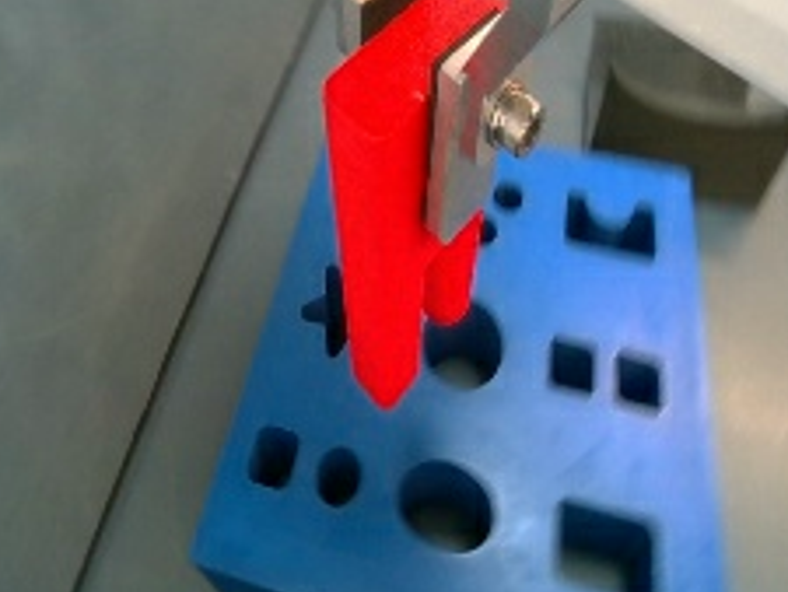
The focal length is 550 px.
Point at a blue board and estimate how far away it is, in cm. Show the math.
Location: (537, 516)
Endpoints: (229, 439), (709, 439)
Size in pixels = 709 - 229 = 480 px
Actual size ≈ 23.0 cm
Distance from the camera = focal length × actual size / size in pixels = 550 × 23.0 / 480 = 26.4 cm
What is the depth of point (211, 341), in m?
0.355
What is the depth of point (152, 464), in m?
0.319
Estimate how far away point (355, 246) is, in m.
0.145
